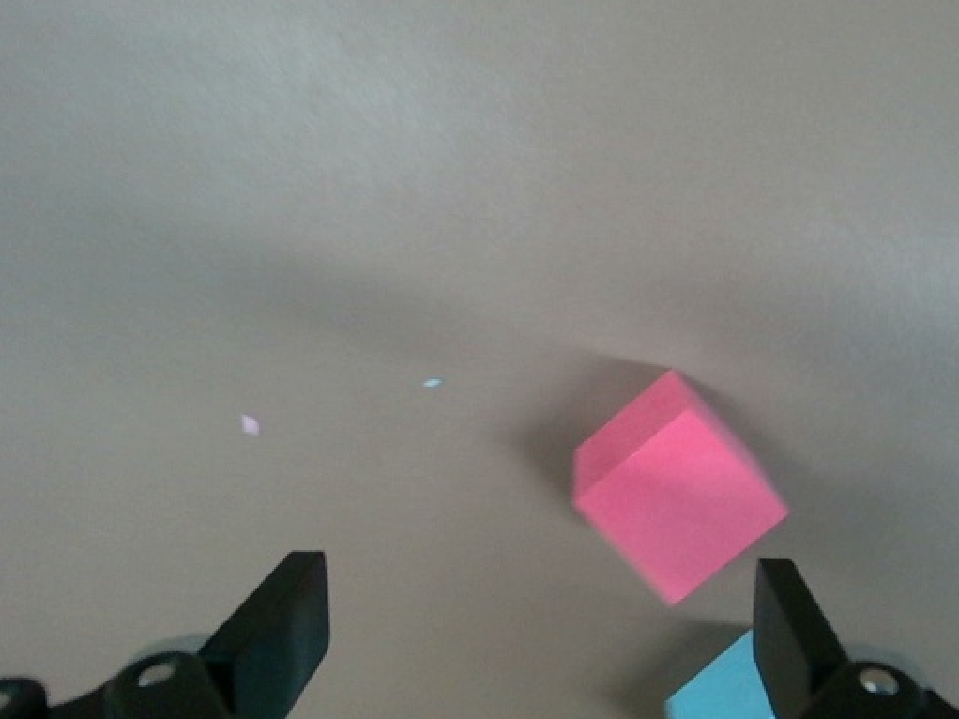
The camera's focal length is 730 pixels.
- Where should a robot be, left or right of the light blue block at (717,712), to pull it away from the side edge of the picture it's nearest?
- left
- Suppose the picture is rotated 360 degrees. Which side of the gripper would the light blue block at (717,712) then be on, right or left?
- right
